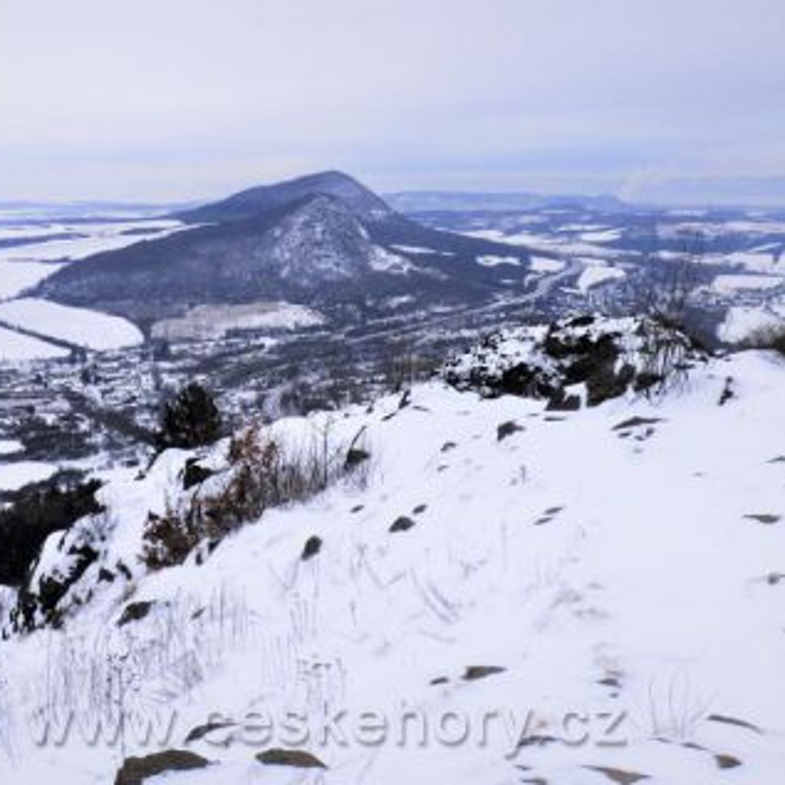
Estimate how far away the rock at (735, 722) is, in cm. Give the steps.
Edge pixels: (706, 716), (763, 730)
Real size: about 30.4 cm
Apparent size = sqrt((763 - 706)^2 + (730 - 716)^2) = 59 px
Focal length: about 760 px
Depth = focal length * real size / apparent size = 760 * 30.4 / 59 = 391.6 cm
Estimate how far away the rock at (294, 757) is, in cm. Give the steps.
Edge pixels: (254, 757), (325, 763)
Real size: about 37.3 cm
Apparent size = sqrt((325 - 254)^2 + (763 - 757)^2) = 71 px
Depth = focal length * real size / apparent size = 760 * 37.3 / 71 = 399.3 cm
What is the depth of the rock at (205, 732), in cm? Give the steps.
Edge pixels: (183, 741), (232, 720)
Real size: about 33.4 cm
Apparent size = sqrt((232 - 183)^2 + (741 - 720)^2) = 53 px
Depth = focal length * real size / apparent size = 760 * 33.4 / 53 = 478.9 cm
